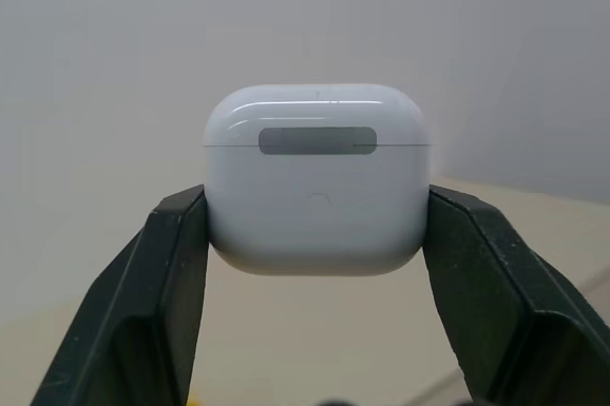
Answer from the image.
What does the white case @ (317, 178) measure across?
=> approximately 47 millimeters
